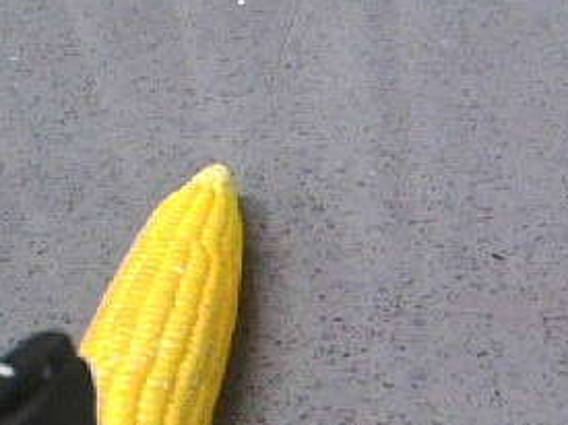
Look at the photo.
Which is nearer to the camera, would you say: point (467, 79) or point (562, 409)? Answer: point (562, 409)
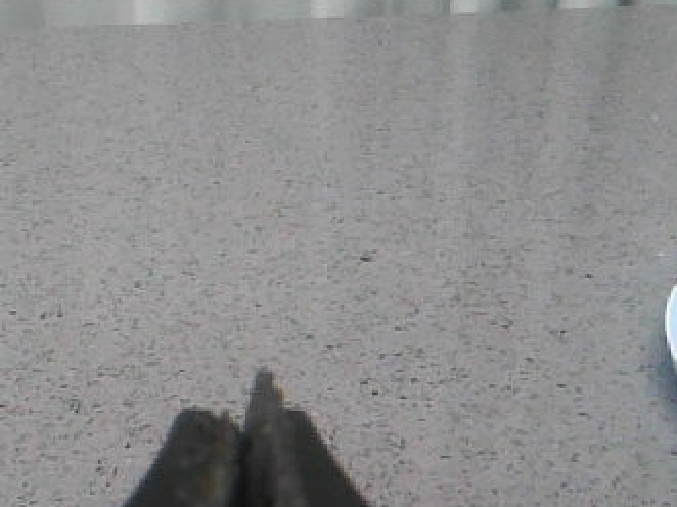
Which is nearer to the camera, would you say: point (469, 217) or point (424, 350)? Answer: point (424, 350)
